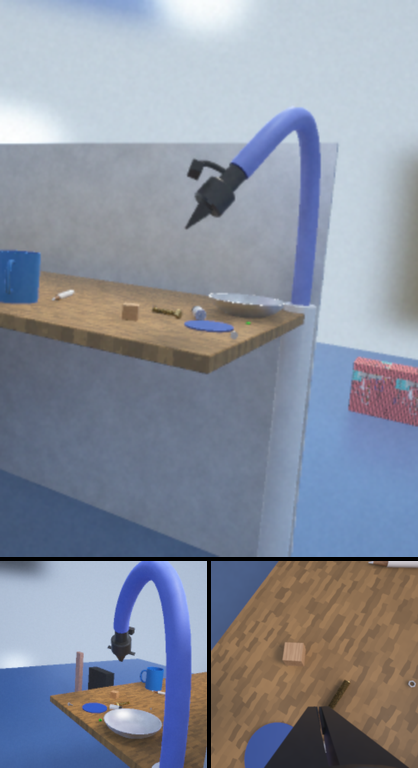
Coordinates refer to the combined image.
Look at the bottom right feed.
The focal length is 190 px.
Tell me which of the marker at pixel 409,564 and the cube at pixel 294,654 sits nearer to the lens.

cube

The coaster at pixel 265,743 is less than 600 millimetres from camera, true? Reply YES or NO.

YES

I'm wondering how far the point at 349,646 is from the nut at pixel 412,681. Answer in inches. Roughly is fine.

4

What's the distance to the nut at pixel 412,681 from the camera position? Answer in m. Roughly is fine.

0.30

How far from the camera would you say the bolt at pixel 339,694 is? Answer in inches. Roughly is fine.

12

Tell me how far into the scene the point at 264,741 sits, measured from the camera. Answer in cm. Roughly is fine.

30

